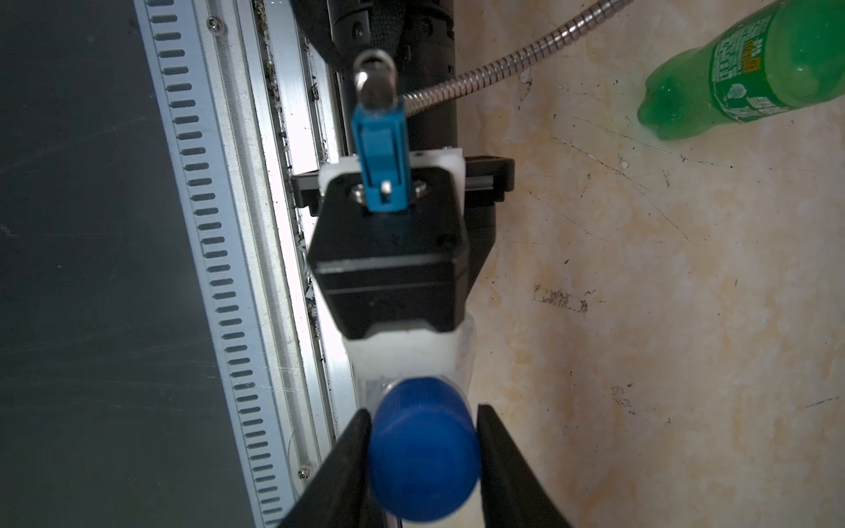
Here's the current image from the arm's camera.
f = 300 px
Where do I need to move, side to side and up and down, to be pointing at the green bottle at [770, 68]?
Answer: right by 7.7 in, up by 4.1 in
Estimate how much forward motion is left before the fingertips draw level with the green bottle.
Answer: roughly 5.3 in
